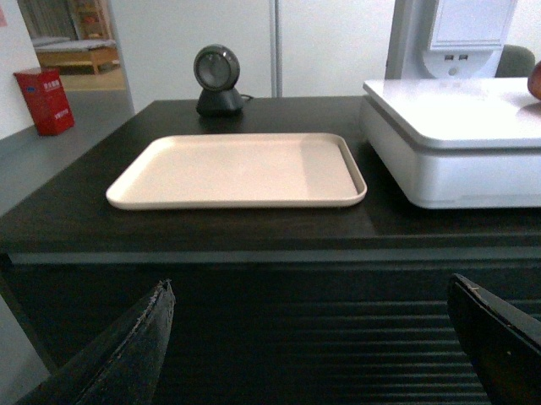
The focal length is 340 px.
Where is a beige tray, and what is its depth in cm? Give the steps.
Position in the image: (239, 170)
Opposite edges: (122, 173), (357, 169)
Apparent size = √((357 - 122)² + (173 - 169)²) = 235 px
Real size ≈ 30.4 cm
Distance = focal length · real size / apparent size = 340 · 30.4 / 235 = 44.0 cm
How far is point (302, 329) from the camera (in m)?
0.377
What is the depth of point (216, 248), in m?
0.335
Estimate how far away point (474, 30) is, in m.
0.542
